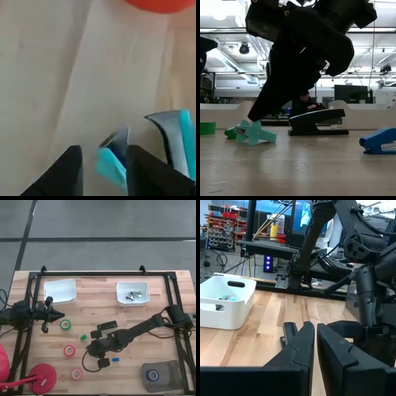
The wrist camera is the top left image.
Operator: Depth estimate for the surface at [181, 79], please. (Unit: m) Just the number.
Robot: 0.153
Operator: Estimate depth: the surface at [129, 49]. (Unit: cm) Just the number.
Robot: 15.4
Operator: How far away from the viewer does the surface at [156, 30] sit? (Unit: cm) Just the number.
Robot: 16.0
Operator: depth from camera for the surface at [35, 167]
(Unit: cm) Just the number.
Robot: 13.0
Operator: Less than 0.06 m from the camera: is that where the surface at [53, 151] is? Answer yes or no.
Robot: No.
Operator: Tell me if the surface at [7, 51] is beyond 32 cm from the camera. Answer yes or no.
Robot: No.
